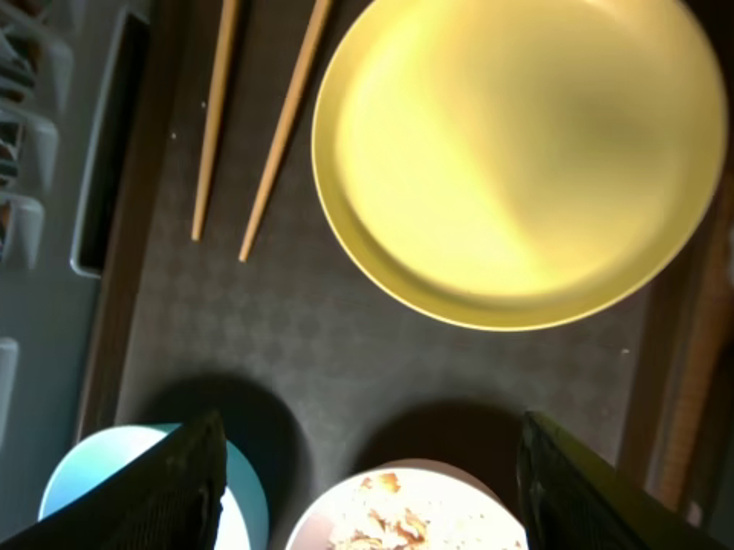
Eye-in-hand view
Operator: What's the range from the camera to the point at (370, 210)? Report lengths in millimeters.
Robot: 262 millimeters.
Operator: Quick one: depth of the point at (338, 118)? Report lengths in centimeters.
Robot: 26.0 centimeters.
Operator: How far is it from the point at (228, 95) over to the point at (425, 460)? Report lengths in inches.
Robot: 9.0 inches.
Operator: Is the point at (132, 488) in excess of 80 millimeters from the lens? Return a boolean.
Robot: False
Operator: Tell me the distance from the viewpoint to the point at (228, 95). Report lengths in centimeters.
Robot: 28.4 centimeters.
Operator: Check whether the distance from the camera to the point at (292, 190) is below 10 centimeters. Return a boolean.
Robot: False
